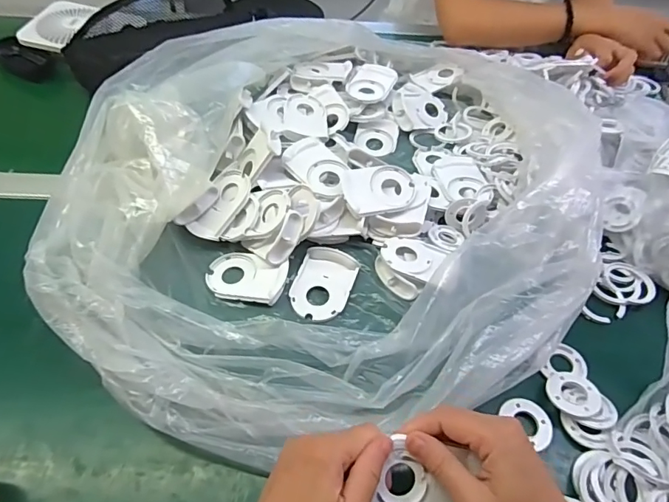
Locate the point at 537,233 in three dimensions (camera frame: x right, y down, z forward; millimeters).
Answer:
(201, -17, 465)

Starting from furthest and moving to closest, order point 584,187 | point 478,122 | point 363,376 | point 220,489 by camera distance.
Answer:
point 478,122 > point 584,187 > point 363,376 > point 220,489

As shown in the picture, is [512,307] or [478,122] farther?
[478,122]

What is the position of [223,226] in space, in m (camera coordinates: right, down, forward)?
(-0.121, -0.027, 0.515)

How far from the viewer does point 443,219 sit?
55.1 centimetres

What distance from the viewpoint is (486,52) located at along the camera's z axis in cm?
80.1

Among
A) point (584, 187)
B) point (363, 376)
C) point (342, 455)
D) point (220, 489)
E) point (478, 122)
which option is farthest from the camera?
point (478, 122)

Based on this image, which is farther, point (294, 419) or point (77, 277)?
point (77, 277)

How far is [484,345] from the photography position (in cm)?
39.1

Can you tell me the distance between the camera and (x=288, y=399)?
0.400 meters

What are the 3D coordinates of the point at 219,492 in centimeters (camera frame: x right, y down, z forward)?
(-8.9, 18.7, 36.4)

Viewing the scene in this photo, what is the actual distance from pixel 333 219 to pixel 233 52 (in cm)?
28.8

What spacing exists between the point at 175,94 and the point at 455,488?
47.7cm

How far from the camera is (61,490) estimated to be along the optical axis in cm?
35.9

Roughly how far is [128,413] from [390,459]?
221 mm

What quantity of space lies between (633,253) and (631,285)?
0.122 ft

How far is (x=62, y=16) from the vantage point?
75.7cm

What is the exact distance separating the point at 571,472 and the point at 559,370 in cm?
9.2

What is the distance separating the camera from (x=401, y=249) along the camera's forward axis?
1.660 feet

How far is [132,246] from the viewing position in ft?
1.477

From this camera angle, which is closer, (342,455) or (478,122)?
(342,455)

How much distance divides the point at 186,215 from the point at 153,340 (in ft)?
0.505

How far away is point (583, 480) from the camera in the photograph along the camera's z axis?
0.373 metres
